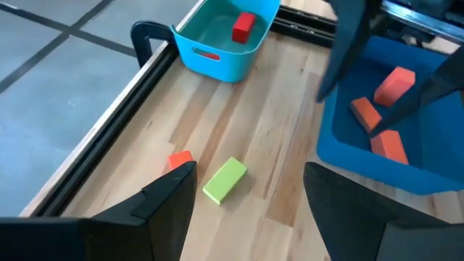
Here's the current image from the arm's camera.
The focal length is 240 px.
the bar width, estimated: 3 centimetres.
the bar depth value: 31 centimetres.
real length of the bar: 6 centimetres.
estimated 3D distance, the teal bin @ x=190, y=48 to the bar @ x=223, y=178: 21 centimetres.
